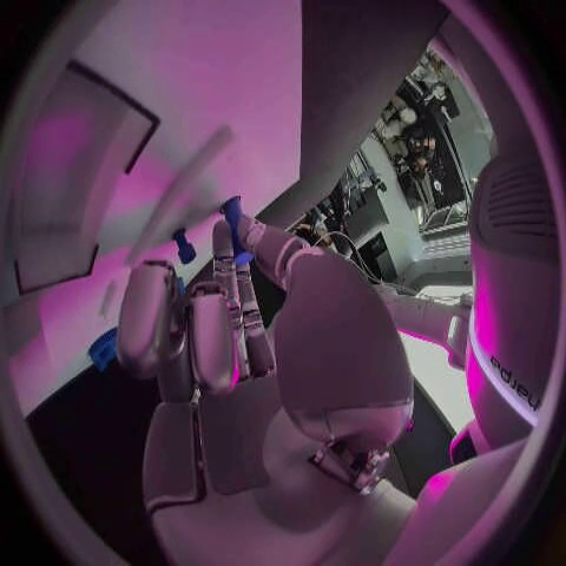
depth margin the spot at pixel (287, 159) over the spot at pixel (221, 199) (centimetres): 2.4
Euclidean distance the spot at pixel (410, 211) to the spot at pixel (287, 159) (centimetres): 320.5
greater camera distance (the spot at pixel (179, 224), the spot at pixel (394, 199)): spot at pixel (394, 199)
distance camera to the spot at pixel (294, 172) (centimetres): 19.0
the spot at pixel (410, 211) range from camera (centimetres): 213.8
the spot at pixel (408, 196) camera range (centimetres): 204.8
